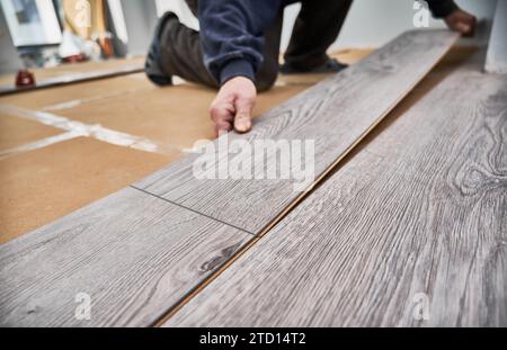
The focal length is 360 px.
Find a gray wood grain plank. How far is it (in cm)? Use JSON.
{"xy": [305, 123], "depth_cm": 80.1}
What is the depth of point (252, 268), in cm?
44.2
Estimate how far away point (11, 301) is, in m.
0.419
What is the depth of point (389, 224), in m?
0.485
